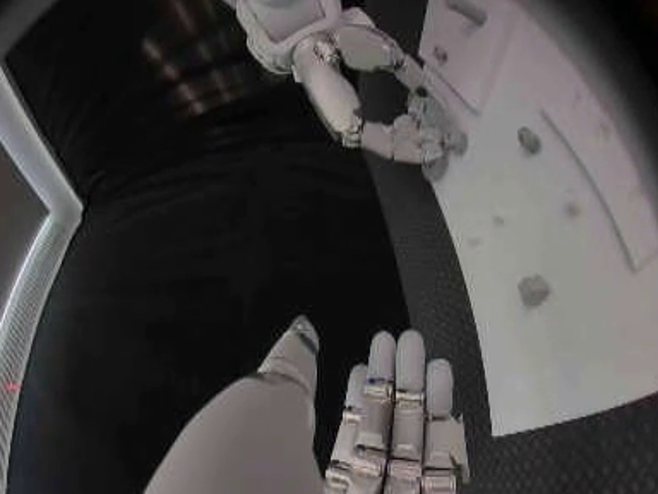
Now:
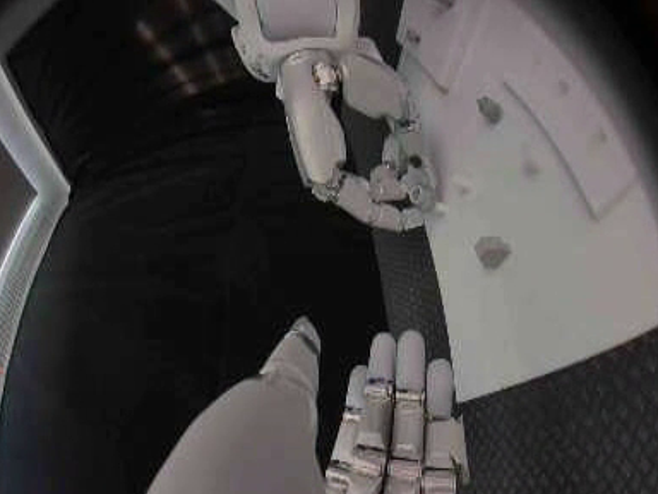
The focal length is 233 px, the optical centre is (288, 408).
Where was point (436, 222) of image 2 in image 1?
[469, 248]
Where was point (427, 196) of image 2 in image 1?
moved
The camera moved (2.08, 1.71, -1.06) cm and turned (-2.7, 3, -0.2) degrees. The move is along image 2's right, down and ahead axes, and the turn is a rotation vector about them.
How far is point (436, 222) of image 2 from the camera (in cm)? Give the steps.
Same point in image 1: (469, 248)
Lens distortion: too large to triangulate
Estimated depth ≈ 17.3 cm
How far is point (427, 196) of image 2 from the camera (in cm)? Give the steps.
Same point in image 1: it moved, so can't triangulate
Estimated depth ≈ 16.5 cm
